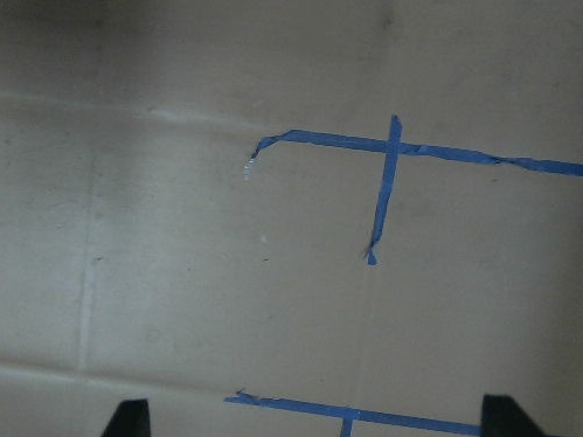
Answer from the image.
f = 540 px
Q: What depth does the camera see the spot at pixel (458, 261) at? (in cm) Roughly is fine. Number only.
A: 47
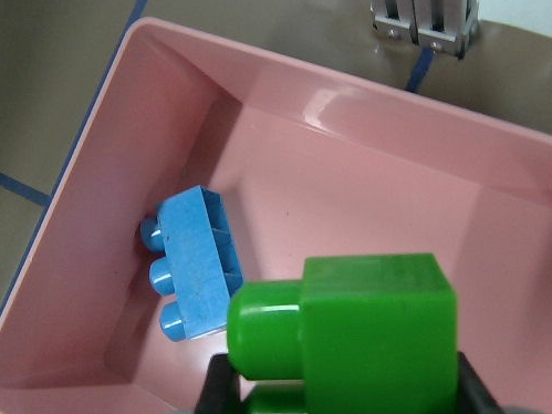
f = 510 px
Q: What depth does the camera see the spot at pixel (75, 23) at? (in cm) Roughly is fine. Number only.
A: 46
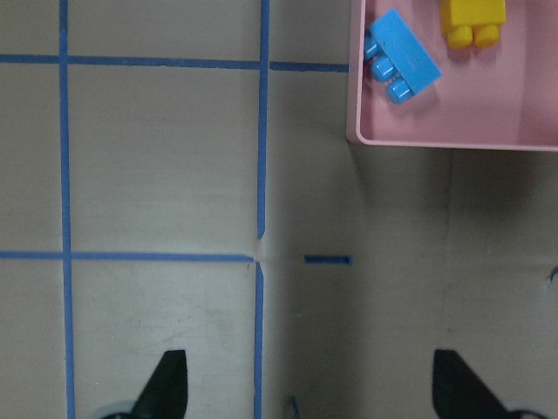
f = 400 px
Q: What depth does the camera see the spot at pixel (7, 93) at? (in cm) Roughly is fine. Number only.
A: 48
